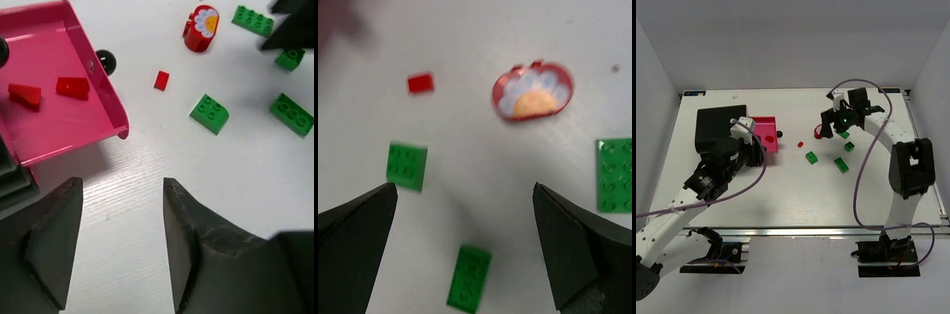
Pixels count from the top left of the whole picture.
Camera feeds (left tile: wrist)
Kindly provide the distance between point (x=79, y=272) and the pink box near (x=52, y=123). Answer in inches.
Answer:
6.6
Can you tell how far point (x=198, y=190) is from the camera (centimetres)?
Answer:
39.8
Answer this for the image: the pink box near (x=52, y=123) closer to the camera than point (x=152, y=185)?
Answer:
Yes
